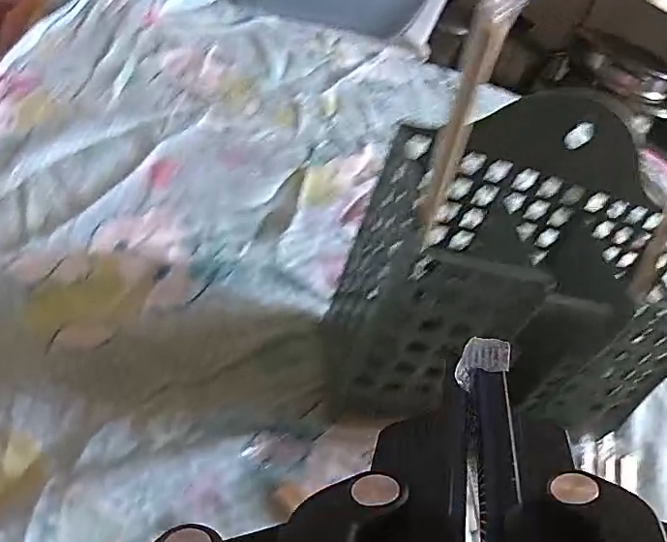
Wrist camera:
camera to the point at x=66, y=237 distance pls
[A] 0.29 metres
[B] 0.06 metres
[C] 0.14 metres
[D] 0.63 metres
Answer: [A] 0.29 metres
camera to the point at x=618, y=29 distance pls
[A] 0.59 metres
[B] 0.12 metres
[C] 1.29 metres
[D] 0.27 metres
Answer: [C] 1.29 metres
camera to the point at x=95, y=437 distance pls
[A] 0.23 metres
[B] 0.13 metres
Answer: [A] 0.23 metres
camera to the point at x=250, y=445 distance pls
[A] 0.05 metres
[B] 0.25 metres
[C] 0.12 metres
Answer: [B] 0.25 metres
camera to the point at x=657, y=359 distance pls
[A] 0.27 metres
[B] 0.78 metres
[C] 0.46 metres
[D] 0.16 metres
Answer: [A] 0.27 metres
camera to the point at x=531, y=441 distance pls
[A] 0.04 metres
[B] 0.09 metres
[C] 0.17 metres
Answer: [B] 0.09 metres
If I'm looking through this camera, how far away is the point at x=350, y=424?
[A] 0.27 metres
[B] 0.17 metres
[C] 0.45 metres
Answer: [A] 0.27 metres
